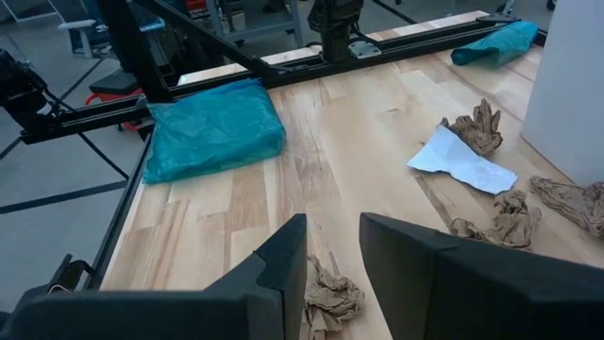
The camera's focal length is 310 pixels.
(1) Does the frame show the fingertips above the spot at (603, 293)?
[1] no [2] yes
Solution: [2] yes
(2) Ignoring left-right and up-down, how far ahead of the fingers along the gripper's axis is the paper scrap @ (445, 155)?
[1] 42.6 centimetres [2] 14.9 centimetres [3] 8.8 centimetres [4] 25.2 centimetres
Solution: [4] 25.2 centimetres
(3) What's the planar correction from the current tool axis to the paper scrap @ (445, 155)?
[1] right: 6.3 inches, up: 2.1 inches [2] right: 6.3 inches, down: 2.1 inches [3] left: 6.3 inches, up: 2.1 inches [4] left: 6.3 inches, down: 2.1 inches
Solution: [2] right: 6.3 inches, down: 2.1 inches
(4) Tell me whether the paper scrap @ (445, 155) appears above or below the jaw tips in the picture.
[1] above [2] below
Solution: [1] above
